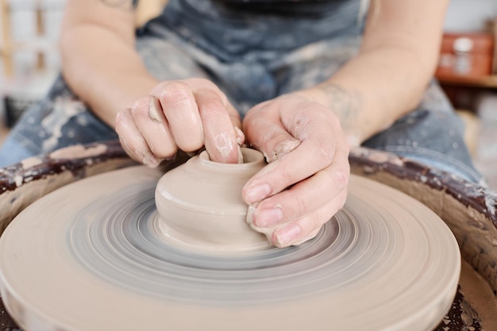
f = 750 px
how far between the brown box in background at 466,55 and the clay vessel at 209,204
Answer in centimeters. 152.1 centimeters
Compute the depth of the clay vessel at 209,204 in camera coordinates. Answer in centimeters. 58.7 centimeters
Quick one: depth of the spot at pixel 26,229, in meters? 0.618 meters
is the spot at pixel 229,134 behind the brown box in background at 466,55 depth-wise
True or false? false
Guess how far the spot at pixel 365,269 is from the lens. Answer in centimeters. 57.9 centimeters
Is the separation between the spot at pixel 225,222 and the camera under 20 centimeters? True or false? false
